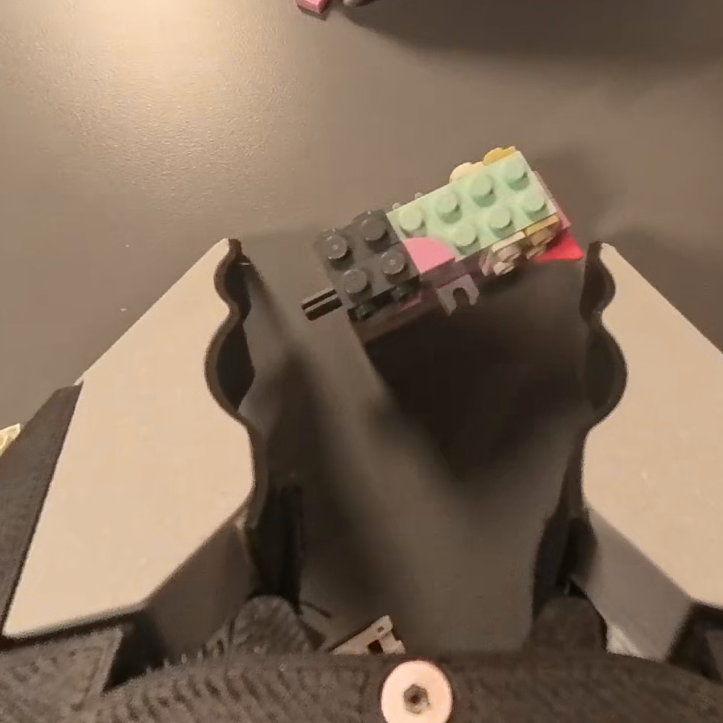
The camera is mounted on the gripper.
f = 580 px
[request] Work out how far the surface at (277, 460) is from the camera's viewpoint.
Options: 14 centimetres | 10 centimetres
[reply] 14 centimetres
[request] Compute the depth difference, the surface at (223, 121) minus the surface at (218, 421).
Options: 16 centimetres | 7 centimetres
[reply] 7 centimetres
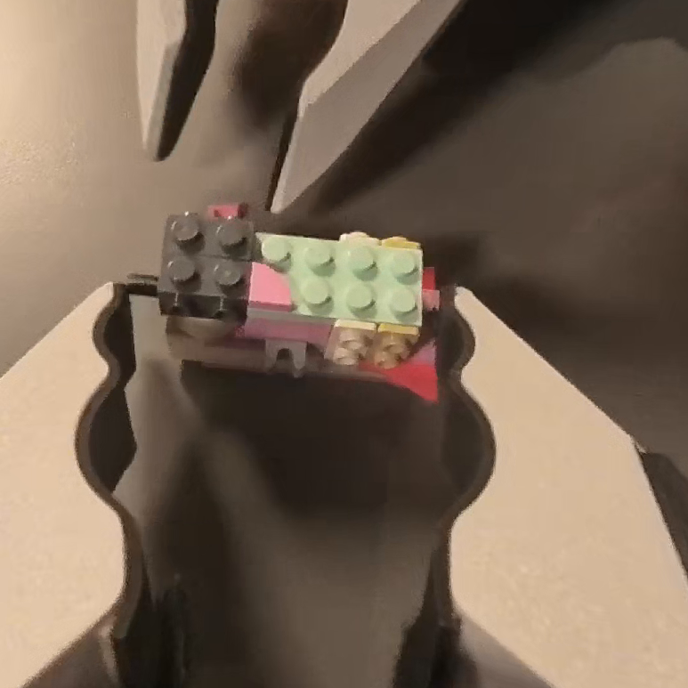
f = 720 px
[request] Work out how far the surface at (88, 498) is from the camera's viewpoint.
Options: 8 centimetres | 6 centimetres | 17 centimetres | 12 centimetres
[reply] 8 centimetres
